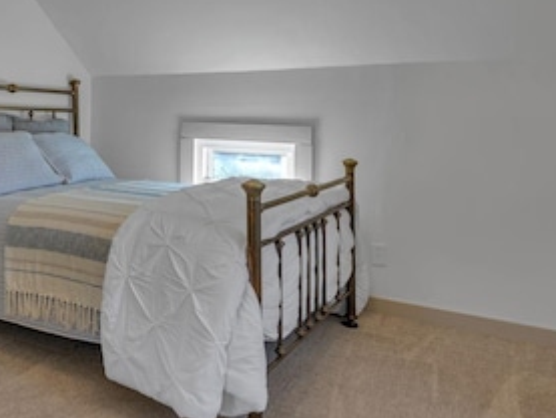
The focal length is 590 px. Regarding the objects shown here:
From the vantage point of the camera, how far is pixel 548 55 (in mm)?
3341

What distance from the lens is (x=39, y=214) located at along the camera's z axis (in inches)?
101

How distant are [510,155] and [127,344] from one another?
2294 mm

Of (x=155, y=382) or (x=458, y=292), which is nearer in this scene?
(x=155, y=382)

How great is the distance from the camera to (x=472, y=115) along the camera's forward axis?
11.5 feet

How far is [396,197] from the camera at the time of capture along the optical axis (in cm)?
367

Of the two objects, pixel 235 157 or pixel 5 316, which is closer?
pixel 5 316

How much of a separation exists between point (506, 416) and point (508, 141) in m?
1.46

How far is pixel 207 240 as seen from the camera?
2.10 meters

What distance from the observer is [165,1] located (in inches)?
140

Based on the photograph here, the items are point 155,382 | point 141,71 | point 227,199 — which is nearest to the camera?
point 155,382

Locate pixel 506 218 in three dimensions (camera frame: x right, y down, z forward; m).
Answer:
(1.14, 0.02, 3.50)

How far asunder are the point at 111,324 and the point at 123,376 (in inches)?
7.5

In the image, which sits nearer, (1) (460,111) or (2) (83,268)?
(2) (83,268)

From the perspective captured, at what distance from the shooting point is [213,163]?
4.13 m

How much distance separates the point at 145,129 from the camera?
4242 mm

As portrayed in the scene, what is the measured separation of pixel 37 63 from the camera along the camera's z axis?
3.82 metres

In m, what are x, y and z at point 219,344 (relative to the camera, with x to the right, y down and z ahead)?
(-0.21, 0.44, 2.02)

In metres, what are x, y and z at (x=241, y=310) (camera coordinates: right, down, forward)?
(-0.14, 0.34, 2.07)

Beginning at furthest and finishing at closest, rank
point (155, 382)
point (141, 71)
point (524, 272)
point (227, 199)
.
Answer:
1. point (141, 71)
2. point (524, 272)
3. point (227, 199)
4. point (155, 382)

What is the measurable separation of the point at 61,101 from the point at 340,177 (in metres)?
2.04

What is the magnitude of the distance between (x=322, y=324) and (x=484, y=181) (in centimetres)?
115

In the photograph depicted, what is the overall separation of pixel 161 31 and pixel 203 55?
33cm
